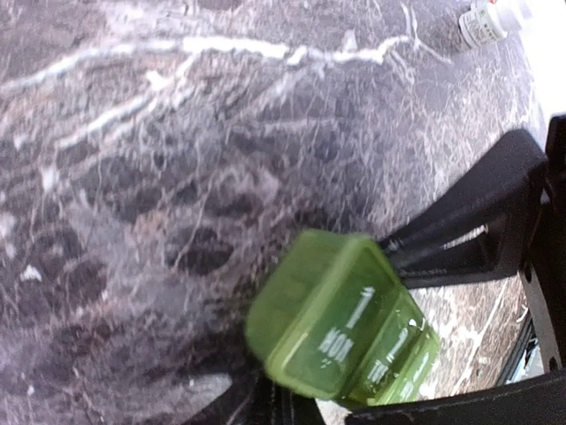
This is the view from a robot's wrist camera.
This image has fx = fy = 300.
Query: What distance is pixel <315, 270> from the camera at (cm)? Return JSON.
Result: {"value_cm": 6.9}
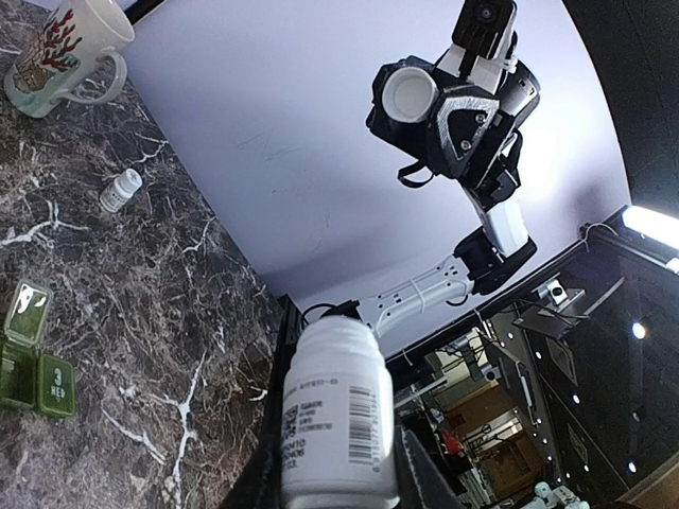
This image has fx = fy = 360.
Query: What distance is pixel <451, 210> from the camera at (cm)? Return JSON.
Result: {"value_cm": 76.7}
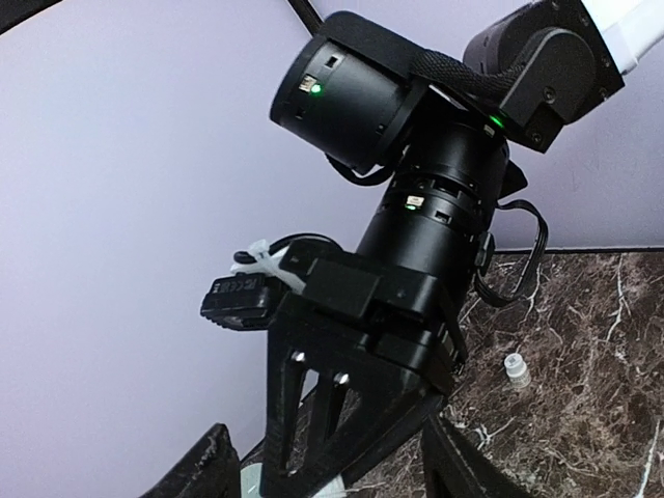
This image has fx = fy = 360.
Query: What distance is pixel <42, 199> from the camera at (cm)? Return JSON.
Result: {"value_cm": 46.2}
